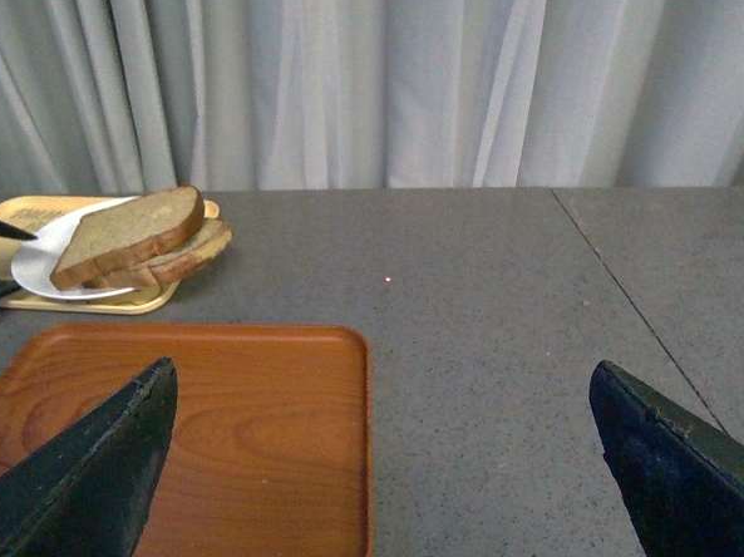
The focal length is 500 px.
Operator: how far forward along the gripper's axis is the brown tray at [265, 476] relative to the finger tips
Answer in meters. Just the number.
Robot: 0.144
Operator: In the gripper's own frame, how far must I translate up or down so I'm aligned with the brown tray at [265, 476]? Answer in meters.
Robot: down 0.227
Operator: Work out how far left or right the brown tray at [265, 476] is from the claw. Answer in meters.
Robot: left 0.061
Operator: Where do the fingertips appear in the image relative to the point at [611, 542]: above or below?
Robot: above
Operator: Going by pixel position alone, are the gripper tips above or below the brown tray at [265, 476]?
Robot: above
